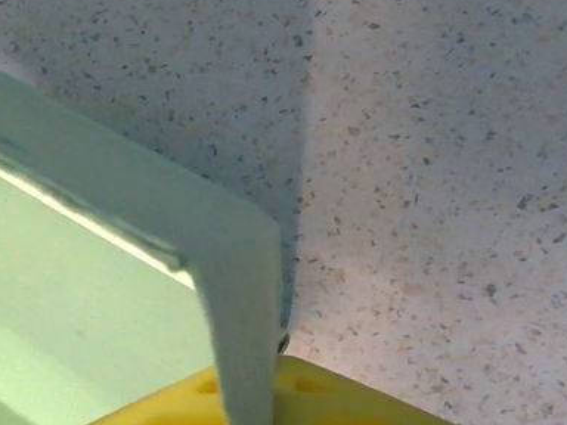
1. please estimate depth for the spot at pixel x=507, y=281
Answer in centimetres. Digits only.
20.0
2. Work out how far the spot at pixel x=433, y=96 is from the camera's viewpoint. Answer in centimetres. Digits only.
20.5
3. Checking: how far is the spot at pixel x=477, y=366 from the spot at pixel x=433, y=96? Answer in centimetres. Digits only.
9.4
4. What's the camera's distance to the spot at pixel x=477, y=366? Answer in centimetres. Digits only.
20.1
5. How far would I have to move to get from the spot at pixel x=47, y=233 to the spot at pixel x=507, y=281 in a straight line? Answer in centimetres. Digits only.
17.0
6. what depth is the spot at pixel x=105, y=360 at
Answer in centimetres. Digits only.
21.9
